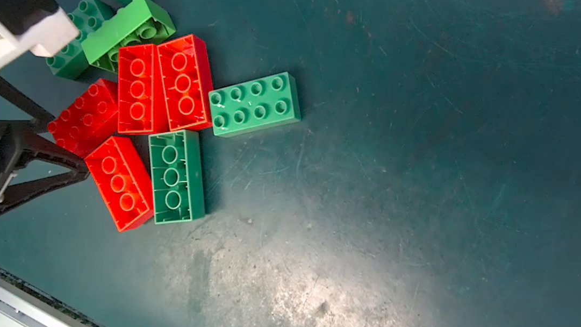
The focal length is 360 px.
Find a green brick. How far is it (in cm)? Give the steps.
Location: (177, 172)
Edges: (153, 178), (201, 174)
Size in the image = sqrt((201 - 153)^2 + (178 - 174)^2) = 48 px
Real size ≈ 3.8 cm
Depth = focal length * real size / size in the image = 360 * 3.8 / 48 = 28.5 cm
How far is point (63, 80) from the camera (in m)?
0.325
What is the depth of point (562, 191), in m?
0.231
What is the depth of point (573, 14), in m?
0.234
